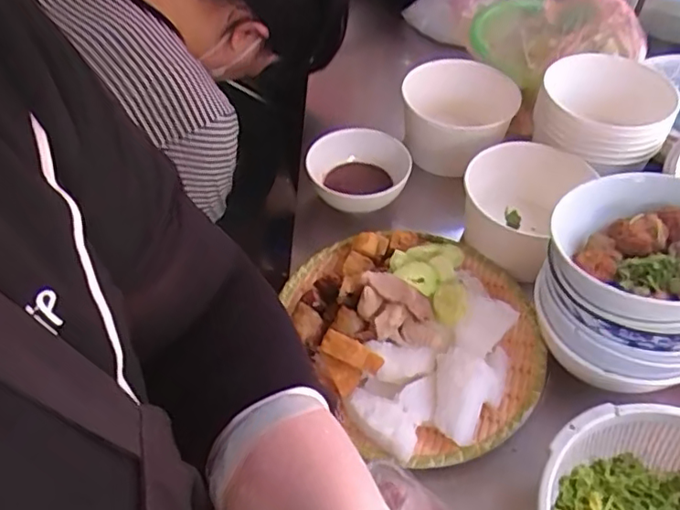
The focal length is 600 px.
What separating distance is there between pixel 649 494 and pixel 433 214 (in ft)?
1.28

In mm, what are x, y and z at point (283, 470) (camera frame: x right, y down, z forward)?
(-25, 95, 265)

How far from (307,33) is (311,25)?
0.01m

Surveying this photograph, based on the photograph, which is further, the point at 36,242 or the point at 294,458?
the point at 294,458

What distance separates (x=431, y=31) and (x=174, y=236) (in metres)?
0.72

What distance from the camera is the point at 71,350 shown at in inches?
8.25

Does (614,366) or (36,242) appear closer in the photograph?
(36,242)

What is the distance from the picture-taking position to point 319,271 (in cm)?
59.0

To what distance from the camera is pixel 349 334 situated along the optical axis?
1.697 feet

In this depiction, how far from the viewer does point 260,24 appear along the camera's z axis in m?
0.65

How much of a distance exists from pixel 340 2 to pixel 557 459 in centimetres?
50.1

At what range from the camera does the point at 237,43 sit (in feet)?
2.22

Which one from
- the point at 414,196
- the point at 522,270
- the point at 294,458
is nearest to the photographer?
the point at 294,458

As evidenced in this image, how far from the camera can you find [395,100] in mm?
1019

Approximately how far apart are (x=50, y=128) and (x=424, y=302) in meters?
0.38

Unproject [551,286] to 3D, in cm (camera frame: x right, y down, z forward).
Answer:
(17.3, 2.6, 49.4)

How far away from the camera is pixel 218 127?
0.62m

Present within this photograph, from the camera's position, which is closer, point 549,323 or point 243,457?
point 243,457

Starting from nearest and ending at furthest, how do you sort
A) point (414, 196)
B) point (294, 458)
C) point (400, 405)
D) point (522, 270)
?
point (294, 458) < point (400, 405) < point (522, 270) < point (414, 196)

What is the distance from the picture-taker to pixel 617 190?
517 millimetres

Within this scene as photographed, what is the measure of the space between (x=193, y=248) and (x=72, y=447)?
14.3 cm

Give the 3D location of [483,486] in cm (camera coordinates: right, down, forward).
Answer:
(12.2, 19.7, 51.2)

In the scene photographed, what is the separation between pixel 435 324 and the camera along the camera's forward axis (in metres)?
0.53
